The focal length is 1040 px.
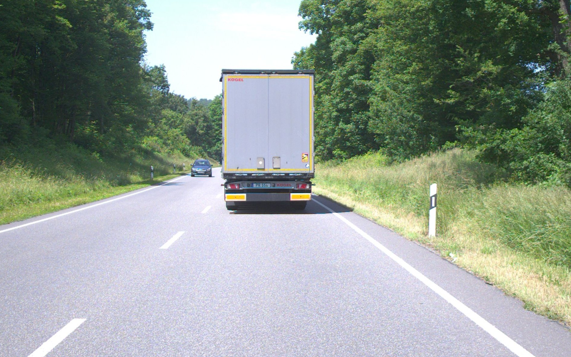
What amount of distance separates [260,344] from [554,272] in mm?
6462

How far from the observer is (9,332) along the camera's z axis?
916cm

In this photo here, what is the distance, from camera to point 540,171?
2701 cm

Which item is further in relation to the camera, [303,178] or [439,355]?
[303,178]

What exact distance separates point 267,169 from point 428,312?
57.3 feet

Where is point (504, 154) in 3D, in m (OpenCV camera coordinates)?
(6.18, -0.68, 29.38)

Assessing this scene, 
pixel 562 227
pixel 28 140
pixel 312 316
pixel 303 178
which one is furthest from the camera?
pixel 28 140

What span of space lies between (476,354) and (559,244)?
8.47 meters

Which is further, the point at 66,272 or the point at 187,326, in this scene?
the point at 66,272

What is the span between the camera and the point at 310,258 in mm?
16160

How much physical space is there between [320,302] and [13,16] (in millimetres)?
52395

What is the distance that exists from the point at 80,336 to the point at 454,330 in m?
3.30

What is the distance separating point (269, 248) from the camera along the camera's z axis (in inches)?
699

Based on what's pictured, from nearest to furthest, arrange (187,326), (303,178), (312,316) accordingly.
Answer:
(187,326) < (312,316) < (303,178)

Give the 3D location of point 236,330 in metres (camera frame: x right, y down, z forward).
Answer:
(-0.43, 1.34, 9.28)

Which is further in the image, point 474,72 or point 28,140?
point 28,140

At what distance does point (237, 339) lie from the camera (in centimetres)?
886

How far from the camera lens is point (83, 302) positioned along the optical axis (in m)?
11.1

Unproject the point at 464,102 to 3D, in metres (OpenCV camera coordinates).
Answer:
(8.91, -3.74, 51.71)

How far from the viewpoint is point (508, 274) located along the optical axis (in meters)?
13.1

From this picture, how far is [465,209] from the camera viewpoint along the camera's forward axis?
967 inches

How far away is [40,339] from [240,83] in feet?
63.1

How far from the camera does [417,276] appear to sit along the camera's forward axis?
1354 centimetres
